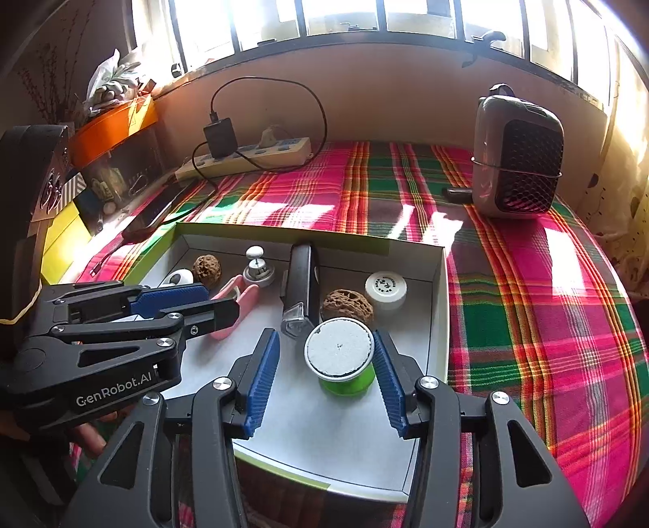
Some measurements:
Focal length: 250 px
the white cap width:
3 centimeters.
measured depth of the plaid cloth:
14 centimeters.
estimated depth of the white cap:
15 centimeters.
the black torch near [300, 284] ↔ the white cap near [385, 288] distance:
5 centimeters.
